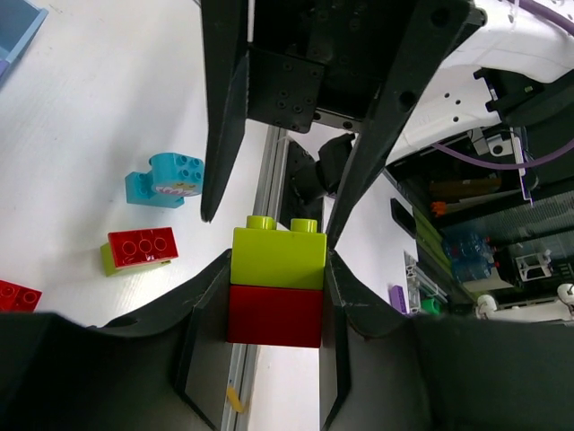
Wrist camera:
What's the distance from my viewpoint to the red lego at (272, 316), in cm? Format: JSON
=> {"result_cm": 11.9}
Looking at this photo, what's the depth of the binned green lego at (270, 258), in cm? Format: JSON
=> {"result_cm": 12.0}
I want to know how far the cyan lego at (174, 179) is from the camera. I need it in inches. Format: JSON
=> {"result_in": 14.1}
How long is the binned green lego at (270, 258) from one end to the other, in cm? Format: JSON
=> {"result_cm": 3.1}
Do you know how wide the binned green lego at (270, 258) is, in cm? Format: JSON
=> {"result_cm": 1.9}
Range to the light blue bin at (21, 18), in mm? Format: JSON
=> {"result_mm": 307}
